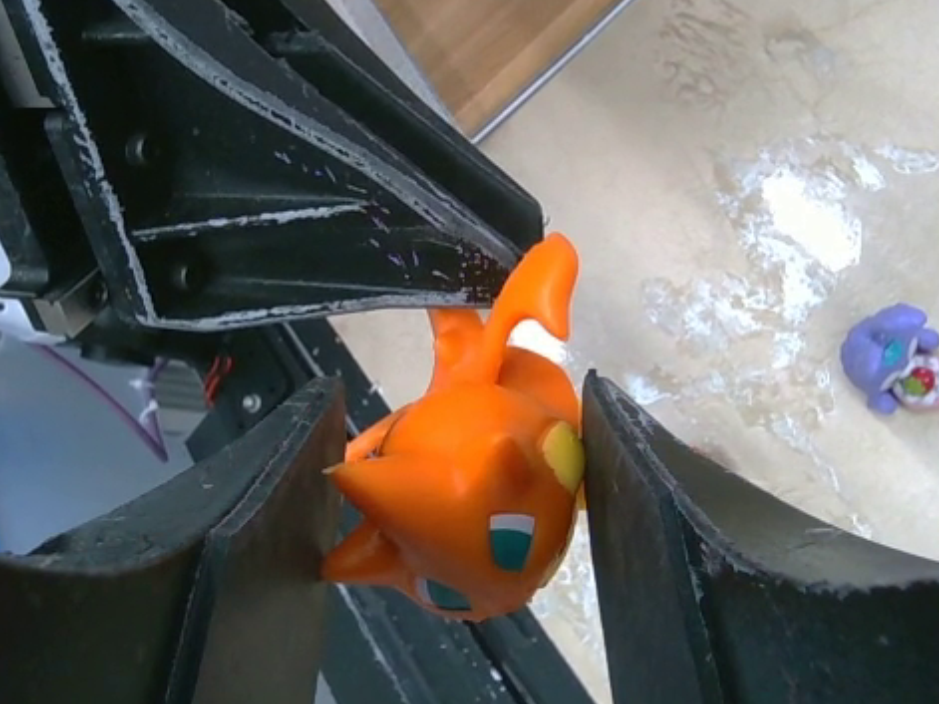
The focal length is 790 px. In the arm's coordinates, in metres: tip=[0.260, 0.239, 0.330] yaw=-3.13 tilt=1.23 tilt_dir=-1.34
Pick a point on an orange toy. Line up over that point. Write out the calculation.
Orange toy: pixel (465, 481)
Where the gripper would land: (462, 383)
Error right in the picture ≈ 0.014 m
Error up in the picture ≈ -0.019 m
Picture right, in the arm's axes = (cos(yaw), sin(yaw)) = (cos(-3.13), sin(-3.13)) = (-1.000, -0.012)
Picture up, in the arm's axes = (-sin(yaw), cos(yaw)) = (0.012, -1.000)
Move = error right * picture right + error up * picture up = 0.014 * (-1.000, -0.012) + (-0.019) * (0.012, -1.000) = (-0.014, 0.019) m
New position = tip + move = (0.260, 0.239) + (-0.014, 0.019) = (0.246, 0.258) m
Distance to move = sqrt((-0.014)^2 + 0.019^2) = 0.024 m
Lined up to begin with (within 0.02 m)? 0.024 >= 0.02, so no
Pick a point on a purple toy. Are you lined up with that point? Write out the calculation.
Purple toy: pixel (890, 361)
Where the gripper would land: (462, 383)
Error right in the picture ≈ 0.059 m
Error up in the picture ≈ 0.041 m
Picture right, in the arm's axes = (cos(yaw), sin(yaw)) = (cos(-3.13), sin(-3.13)) = (-1.000, -0.012)
Picture up, in the arm's axes = (-sin(yaw), cos(yaw)) = (0.012, -1.000)
Move = error right * picture right + error up * picture up = 0.059 * (-1.000, -0.012) + 0.041 * (0.012, -1.000) = (-0.059, -0.042) m
New position = tip + move = (0.260, 0.239) + (-0.059, -0.042) = (0.201, 0.197) m
Distance to move = sqrt((-0.059)^2 + (-0.042)^2) = 0.072 m
Lined up (within 0.02 m)? 0.072 >= 0.02, so no
